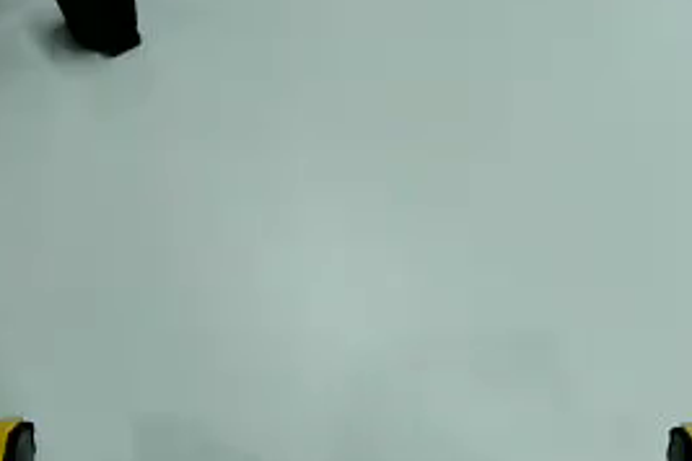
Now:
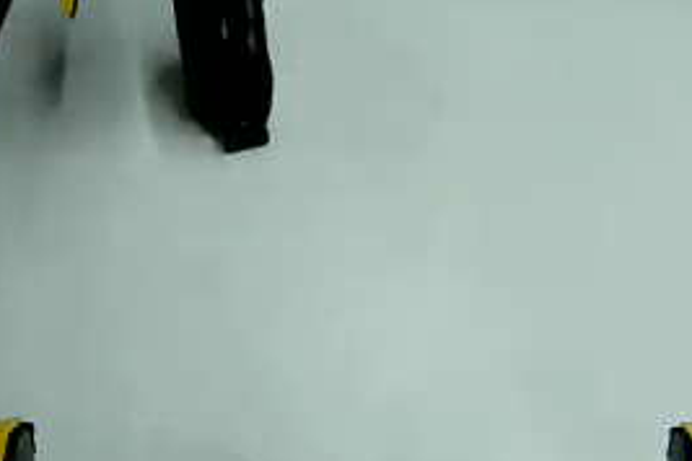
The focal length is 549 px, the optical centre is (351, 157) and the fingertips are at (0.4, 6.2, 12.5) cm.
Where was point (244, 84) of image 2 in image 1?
[115, 16]
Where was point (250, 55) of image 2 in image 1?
out of view
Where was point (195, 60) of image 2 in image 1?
[73, 2]
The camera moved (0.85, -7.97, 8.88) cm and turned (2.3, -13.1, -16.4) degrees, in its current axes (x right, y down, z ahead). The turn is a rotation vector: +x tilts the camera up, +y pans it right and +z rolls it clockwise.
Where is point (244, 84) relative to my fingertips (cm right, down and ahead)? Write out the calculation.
In image 1: (115, 16)
Lens distortion: too large to triangulate
Depth by eye ≈ 27.4 cm
Right of the camera = (x - centre x) · depth / focal length = (244 - 351) · 27.4 / 549 = -5.3 cm
Down from the camera = (y - centre y) · depth / focal length = (84 - 157) · 27.4 / 549 = -3.6 cm
From the fingertips = (right, down, depth) - fingertips = (-5.3, -3.6, 27.4) - (0.4, 6.2, 12.5) = (-5.7, -9.8, 14.9) cm
Would closing now pinch that exact spot? no
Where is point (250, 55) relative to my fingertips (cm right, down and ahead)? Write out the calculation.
In image 1: out of view, so can't triangulate
Depth by eye ≈ 27.2 cm
Right of the camera ≈ -5.1 cm
Down from the camera ≈ -5.2 cm
From the fingertips = (right, down, depth) - fingertips = (-5.1, -5.2, 27.2) - (0.4, 6.2, 12.5) = (-5.5, -11.4, 14.7) cm
Would closing now pinch that exact spot? no
